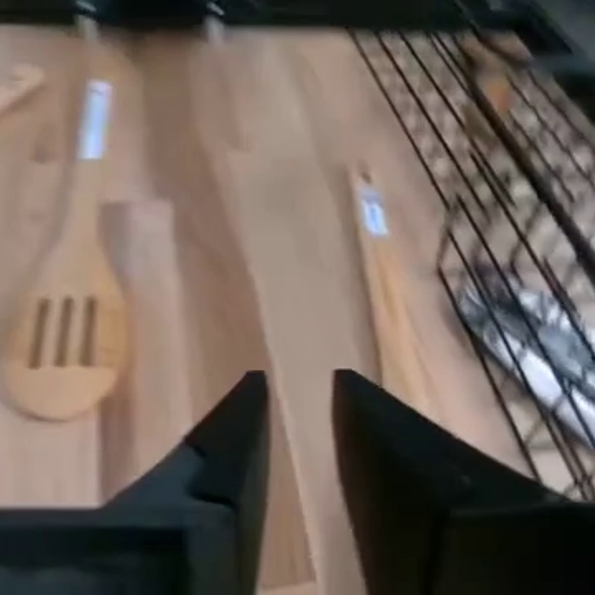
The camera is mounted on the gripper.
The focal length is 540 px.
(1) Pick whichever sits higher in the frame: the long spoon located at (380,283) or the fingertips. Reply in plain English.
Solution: The long spoon located at (380,283) is higher in the frame.
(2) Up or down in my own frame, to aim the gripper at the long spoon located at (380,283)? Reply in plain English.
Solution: It's down in the gripper's frame.
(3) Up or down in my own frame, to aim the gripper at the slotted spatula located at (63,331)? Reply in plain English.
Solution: Move the gripper down.
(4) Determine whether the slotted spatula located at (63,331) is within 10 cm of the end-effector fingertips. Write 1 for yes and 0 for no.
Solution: 0
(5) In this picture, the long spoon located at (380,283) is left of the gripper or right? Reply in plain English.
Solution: Confirmed: right.
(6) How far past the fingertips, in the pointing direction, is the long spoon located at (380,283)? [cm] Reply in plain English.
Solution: Approx. 20.7 cm.
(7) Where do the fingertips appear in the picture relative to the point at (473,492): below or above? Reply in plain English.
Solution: In the picture, the fingertips are above the point at (473,492).
